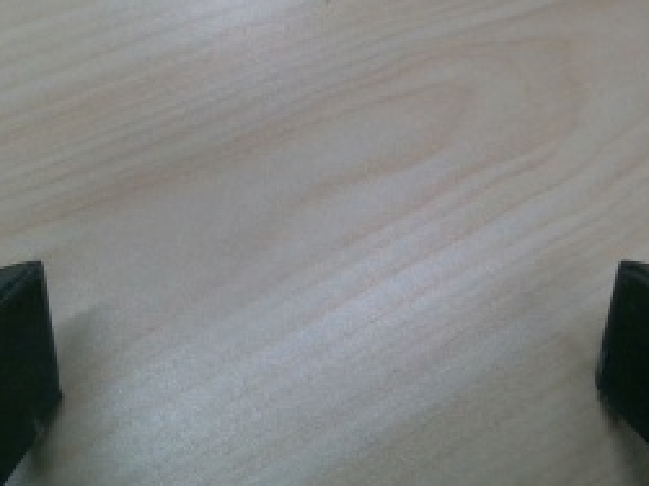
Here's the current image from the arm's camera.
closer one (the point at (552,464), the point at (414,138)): The point at (552,464)
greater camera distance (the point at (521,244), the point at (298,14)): The point at (298,14)
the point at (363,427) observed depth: 11.8 centimetres
